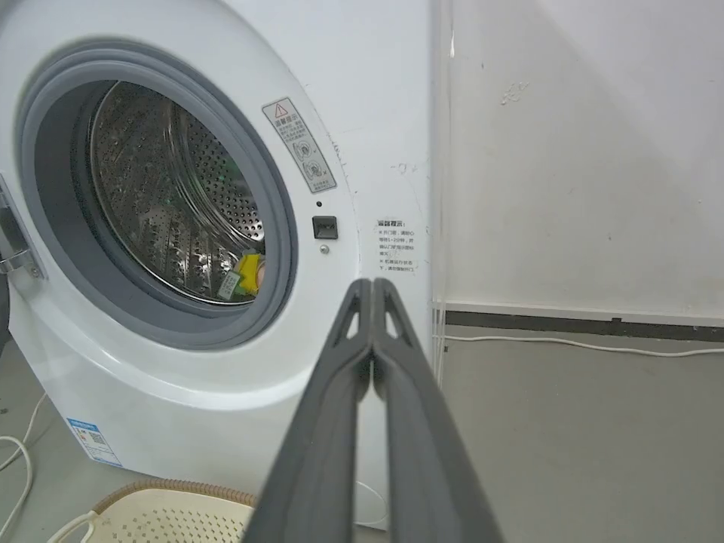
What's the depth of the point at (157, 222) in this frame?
About 0.580 metres.

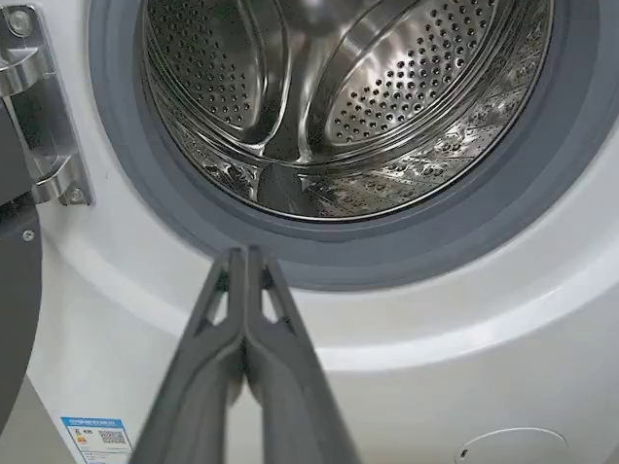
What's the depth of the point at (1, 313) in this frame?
About 0.287 metres.

